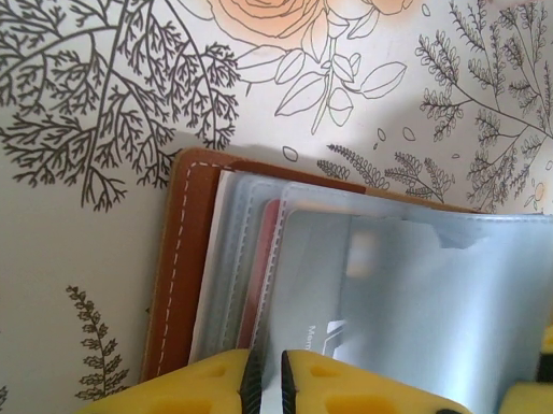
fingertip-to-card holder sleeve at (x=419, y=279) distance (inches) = 2
